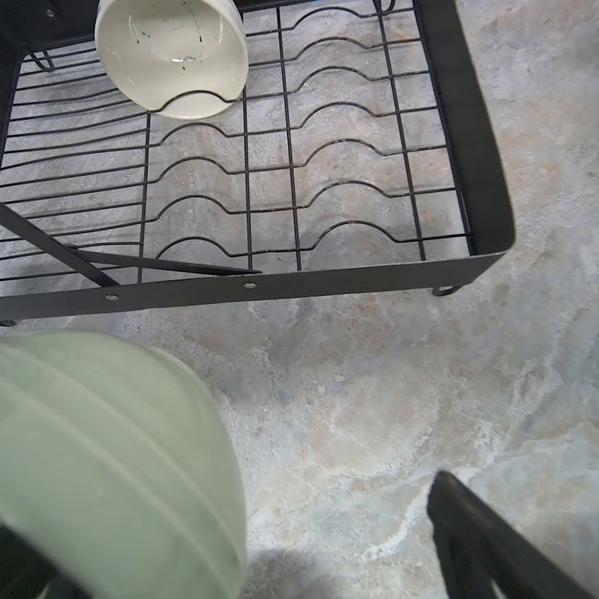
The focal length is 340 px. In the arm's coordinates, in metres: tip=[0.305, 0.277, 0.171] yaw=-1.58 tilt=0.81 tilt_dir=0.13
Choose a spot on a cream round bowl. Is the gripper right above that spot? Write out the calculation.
Cream round bowl: at (175, 52)
Going straight down, the gripper lands at: (308, 451)
Gap right in the picture ≈ -0.103 m
Gap up in the picture ≈ 0.302 m
Picture right, in the arm's axes = (cos(yaw), sin(yaw)) = (cos(-1.58), sin(-1.58)) = (-0.009, -1.000)
Picture up, in the arm's axes = (-sin(yaw), cos(yaw)) = (1.000, -0.009)
Move = gap right * picture right + gap up * picture up = -0.103 * (-0.009, -1.000) + 0.302 * (1.000, -0.009) = (0.303, 0.100) m
Goal = tip + move = (0.305, 0.277) + (0.303, 0.100) = (0.608, 0.377) m
Distance to move = sqrt(0.303^2 + 0.100^2) = 0.319 m
Lined up (within 0.02 m)? 0.319 >= 0.02, so no
